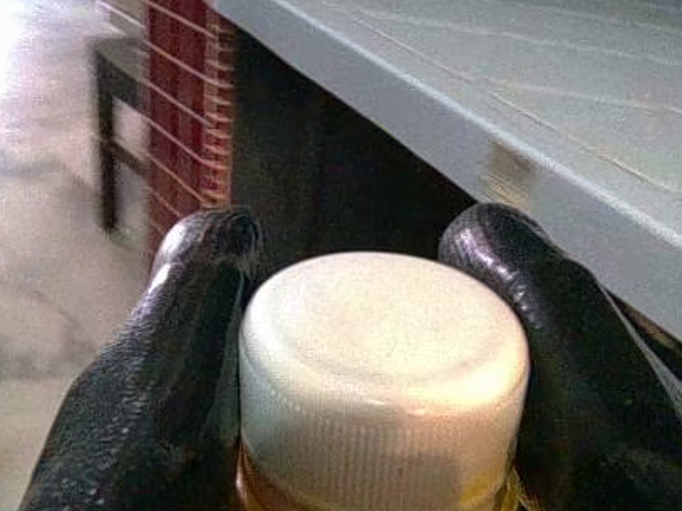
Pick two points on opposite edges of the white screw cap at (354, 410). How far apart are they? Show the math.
Physical size ≈ 2.7 cm
Edge pixels: (242, 410), (521, 410)
Apparent size = 521 - 242 = 279 px
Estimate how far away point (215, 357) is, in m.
0.065
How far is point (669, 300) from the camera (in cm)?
27.2
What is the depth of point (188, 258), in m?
0.078
